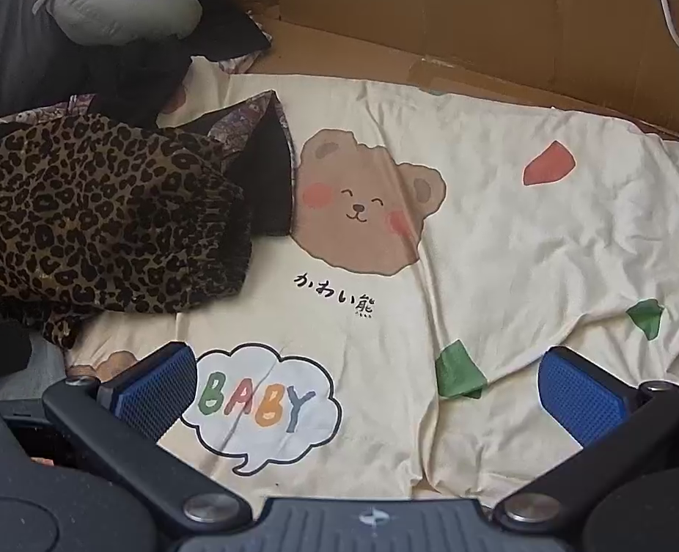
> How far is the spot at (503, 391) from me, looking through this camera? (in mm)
That's 555 mm.
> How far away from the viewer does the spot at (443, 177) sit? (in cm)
70 cm.
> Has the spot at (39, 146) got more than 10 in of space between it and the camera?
Yes
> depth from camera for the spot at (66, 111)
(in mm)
773 mm from the camera.
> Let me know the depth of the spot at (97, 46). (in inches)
The camera is 32 in from the spot at (97, 46).
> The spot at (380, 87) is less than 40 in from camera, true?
Yes
